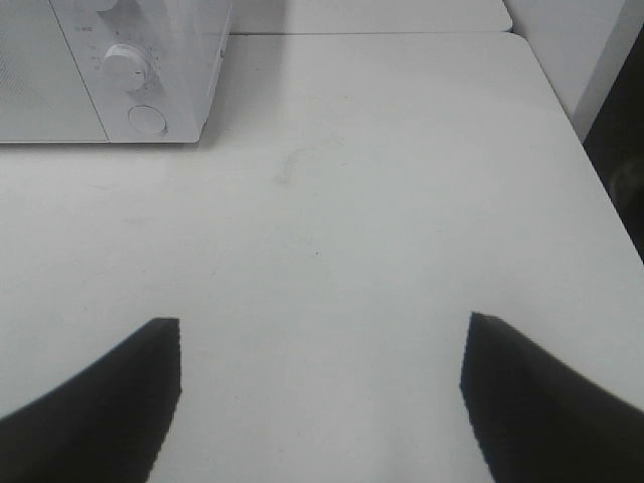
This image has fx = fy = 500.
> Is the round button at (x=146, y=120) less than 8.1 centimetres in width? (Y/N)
Y
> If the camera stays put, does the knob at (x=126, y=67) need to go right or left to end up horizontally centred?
right
